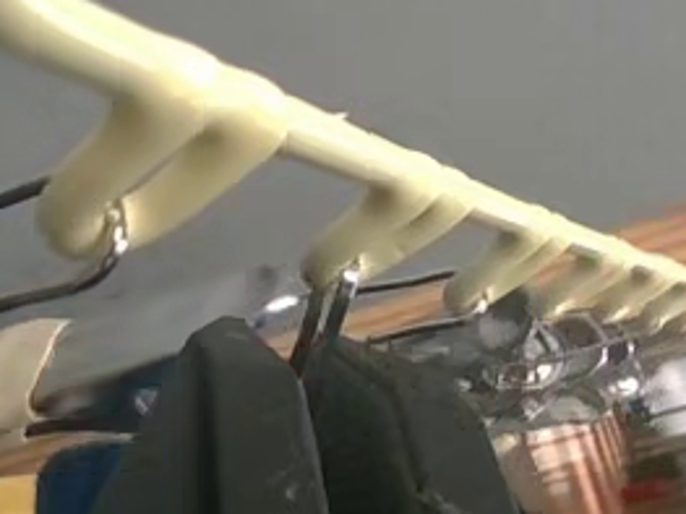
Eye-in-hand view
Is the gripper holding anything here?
No gripper can be seen in the photo, so nothing is visibly being held.
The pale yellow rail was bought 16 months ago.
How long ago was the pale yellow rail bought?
16 months ago
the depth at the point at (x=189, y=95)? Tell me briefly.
The point at (x=189, y=95) sits about 8.1 cm away.
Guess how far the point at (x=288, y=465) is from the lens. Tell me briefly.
7.0 cm.
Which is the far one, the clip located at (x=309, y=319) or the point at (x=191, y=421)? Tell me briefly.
The clip located at (x=309, y=319) is the farther one.
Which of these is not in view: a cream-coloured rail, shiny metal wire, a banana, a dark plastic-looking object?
Banana
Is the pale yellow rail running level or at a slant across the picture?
At a slant
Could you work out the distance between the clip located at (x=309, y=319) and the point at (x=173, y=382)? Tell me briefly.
The distance is about 2.7 cm.
